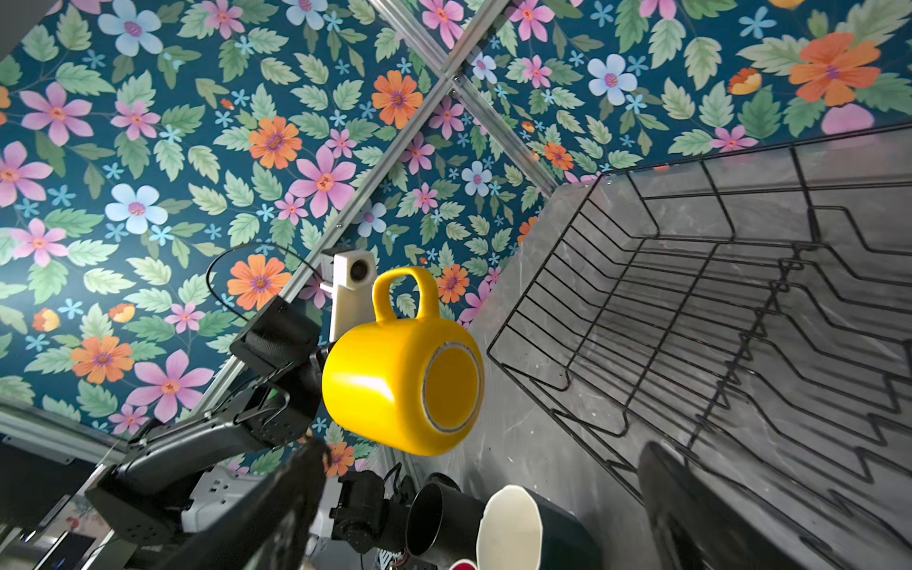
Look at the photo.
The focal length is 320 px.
### In image coordinates where y increases downward, which object has the bigger y value: the yellow mug @ (403, 371) or the black mug @ (444, 513)?
The black mug.

### Within the frame, could more equal-width items be lined up side by side to the left of the dish rack @ (707, 325) than to its right?
Yes.

